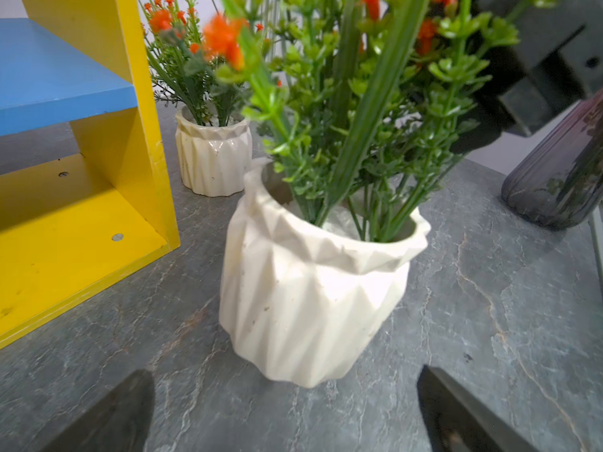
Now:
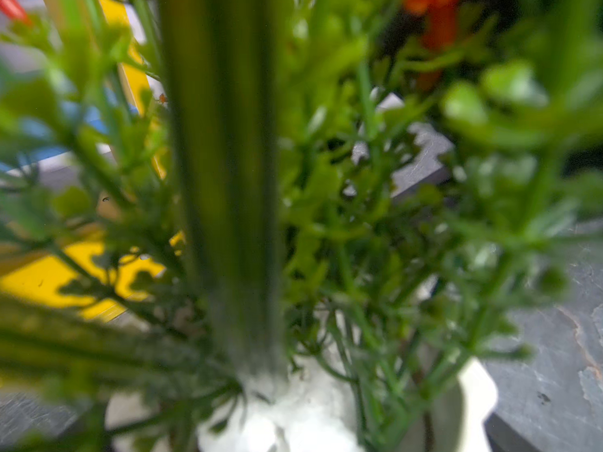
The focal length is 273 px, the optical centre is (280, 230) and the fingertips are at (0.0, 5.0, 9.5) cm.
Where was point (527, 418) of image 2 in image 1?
[456, 373]
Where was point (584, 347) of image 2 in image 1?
[495, 319]
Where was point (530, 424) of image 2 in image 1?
[458, 377]
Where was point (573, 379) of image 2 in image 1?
[487, 342]
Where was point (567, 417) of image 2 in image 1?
[482, 370]
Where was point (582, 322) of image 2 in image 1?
[494, 301]
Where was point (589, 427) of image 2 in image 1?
[496, 376]
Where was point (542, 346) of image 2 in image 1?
[467, 319]
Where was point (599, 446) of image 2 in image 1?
[502, 389]
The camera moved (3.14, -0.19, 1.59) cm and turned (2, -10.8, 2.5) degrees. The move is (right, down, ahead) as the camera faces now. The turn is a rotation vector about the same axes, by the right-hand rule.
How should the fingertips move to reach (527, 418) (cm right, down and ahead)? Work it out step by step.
In image 1: (456, 373)
Lens distortion: small
Without the rotation = (456, 373) rotated by (-2, 10.8, -2.5) degrees = (553, 400)
Disparity in x = 553 - 527 = 26 px
Pixels from centre = 553 - 280 = 273 px
Depth = (focal length * move right - pixels from centre * move ahead) / disparity = (273 * 3.14 - 273 * 1.59) / 26 = (857.22 - 434.07) / 26 = 423.15 / 26 = 16.3 cm
Right of the camera ≈ 14.8 cm
Down from the camera ≈ 10.6 cm
From the fingertips = (right, down, depth) - fingertips = (14.8, 10.6, 16.3) - (0.0, 5.0, 9.5) = (14.8, 5.6, 6.8) cm
Between the fingers? no
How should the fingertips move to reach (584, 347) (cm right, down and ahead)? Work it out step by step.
In image 1: (495, 319)
Lens distortion: small, but non-square pixels can throw off triangulation
Estimated depth ≈ 19.9 cm
Right of the camera ≈ 22.3 cm
Down from the camera ≈ 8.0 cm
From the fingertips = (right, down, depth) - fingertips = (22.3, 8.0, 19.9) - (0.0, 5.0, 9.5) = (22.3, 3.0, 10.4) cm
Between the fingers? no
